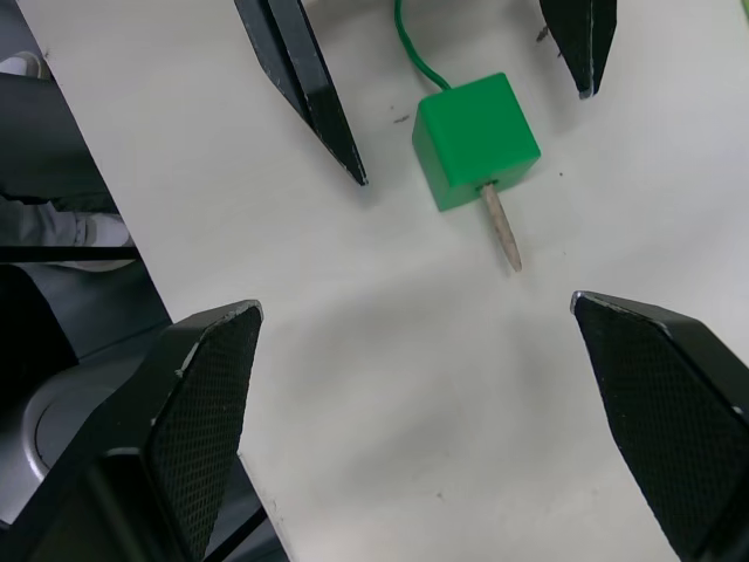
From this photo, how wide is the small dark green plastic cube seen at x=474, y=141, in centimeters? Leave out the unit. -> 3
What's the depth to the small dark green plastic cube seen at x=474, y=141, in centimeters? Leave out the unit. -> 13
